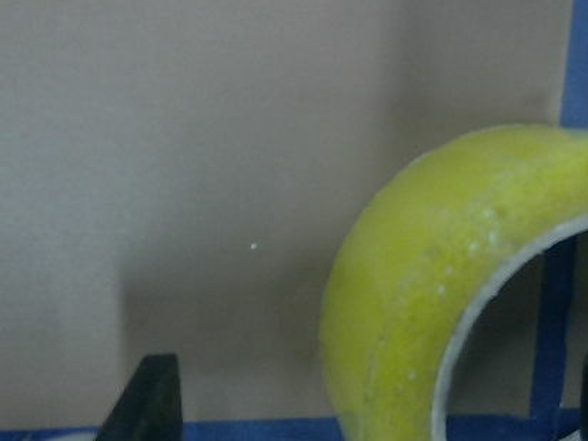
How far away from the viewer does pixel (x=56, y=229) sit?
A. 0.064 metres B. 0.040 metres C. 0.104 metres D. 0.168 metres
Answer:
D
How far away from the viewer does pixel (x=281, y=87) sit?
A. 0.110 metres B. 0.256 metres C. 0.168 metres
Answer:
C
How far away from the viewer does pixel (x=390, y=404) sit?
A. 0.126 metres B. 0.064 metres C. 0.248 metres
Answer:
A
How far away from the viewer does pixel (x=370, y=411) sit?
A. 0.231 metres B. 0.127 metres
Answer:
B
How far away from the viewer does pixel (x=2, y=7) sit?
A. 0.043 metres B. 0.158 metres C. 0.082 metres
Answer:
B
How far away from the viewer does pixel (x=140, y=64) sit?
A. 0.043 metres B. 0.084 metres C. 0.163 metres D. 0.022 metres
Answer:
C
